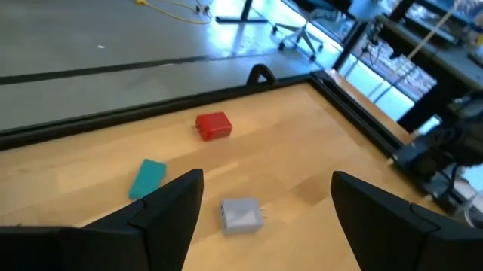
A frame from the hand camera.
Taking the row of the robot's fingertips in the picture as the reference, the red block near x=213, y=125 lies above it.
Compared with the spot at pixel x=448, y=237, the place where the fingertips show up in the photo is higher.
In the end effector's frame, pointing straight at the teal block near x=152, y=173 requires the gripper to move down.
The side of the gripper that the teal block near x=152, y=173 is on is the left.
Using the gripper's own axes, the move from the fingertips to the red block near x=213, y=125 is 7cm left, 8cm down and 34cm forward.
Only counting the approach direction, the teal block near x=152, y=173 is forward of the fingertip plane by 23cm.
